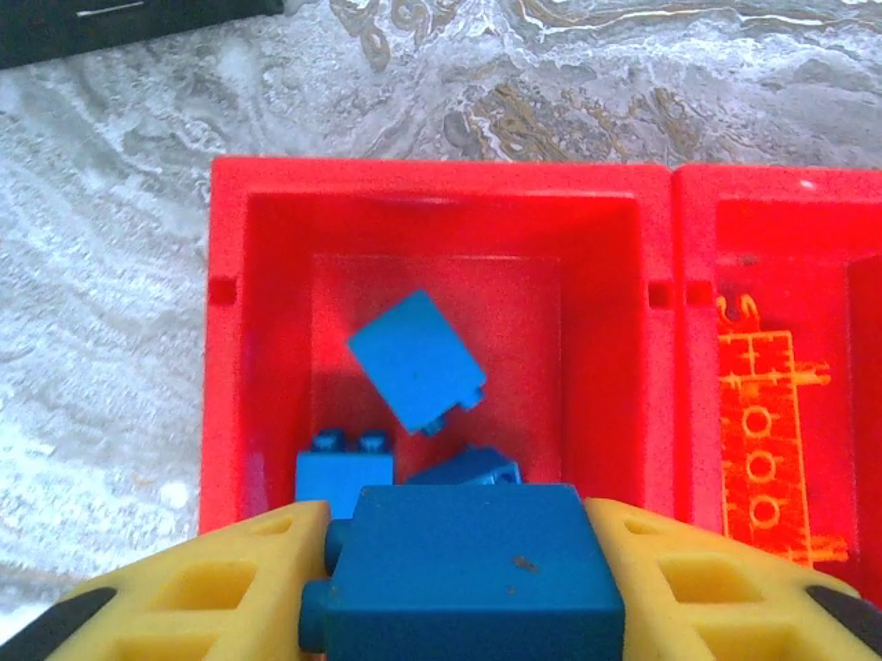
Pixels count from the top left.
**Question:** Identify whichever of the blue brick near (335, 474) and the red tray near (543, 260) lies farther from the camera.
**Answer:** I think the red tray.

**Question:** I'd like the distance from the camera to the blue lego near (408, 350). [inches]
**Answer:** It's about 7.1 inches away.

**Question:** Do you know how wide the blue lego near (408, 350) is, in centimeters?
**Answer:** I'd say 3.2 centimeters.

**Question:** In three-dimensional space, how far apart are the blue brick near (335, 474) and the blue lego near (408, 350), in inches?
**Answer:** Roughly 1.8 inches.

